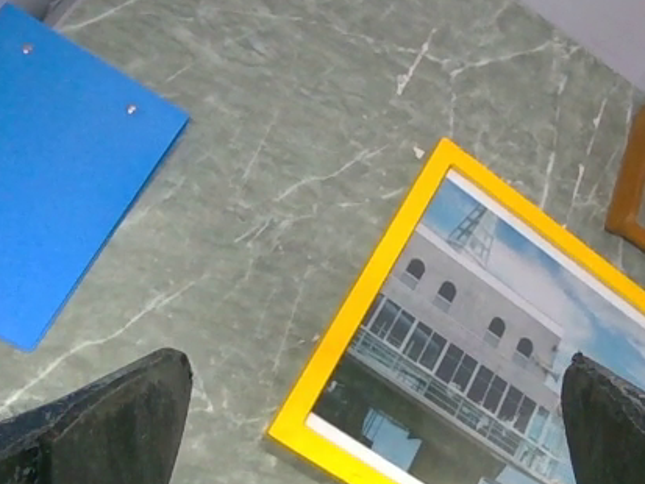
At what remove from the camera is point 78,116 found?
56.2cm

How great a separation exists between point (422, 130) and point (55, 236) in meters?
0.36

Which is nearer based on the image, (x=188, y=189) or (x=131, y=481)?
(x=131, y=481)

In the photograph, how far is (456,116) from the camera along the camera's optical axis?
2.318ft

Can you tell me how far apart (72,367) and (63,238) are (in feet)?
0.32

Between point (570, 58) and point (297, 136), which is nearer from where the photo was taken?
point (297, 136)

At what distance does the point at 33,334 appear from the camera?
1.668ft

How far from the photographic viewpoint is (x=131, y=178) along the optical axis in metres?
0.56

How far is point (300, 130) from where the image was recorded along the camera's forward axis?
0.64m

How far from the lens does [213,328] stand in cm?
55.3

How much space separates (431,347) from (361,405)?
0.09 m

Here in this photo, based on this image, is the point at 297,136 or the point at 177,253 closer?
the point at 177,253

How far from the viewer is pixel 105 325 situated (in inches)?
20.80

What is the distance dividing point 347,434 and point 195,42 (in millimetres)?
373

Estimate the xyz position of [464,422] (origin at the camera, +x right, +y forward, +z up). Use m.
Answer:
(0.127, 0.584, -0.161)

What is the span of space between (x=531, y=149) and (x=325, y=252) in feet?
0.92

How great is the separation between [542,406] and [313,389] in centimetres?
22.8

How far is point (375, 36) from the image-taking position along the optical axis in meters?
0.71

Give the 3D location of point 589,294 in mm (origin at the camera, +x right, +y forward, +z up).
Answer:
(279, 676, -54)

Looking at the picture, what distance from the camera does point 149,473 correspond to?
12.9cm

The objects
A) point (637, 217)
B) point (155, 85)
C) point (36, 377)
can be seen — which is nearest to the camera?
point (36, 377)

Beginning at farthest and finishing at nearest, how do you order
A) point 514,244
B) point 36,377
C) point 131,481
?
1. point 514,244
2. point 36,377
3. point 131,481

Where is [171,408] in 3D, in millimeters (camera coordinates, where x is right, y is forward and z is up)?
(-31, 141, -34)
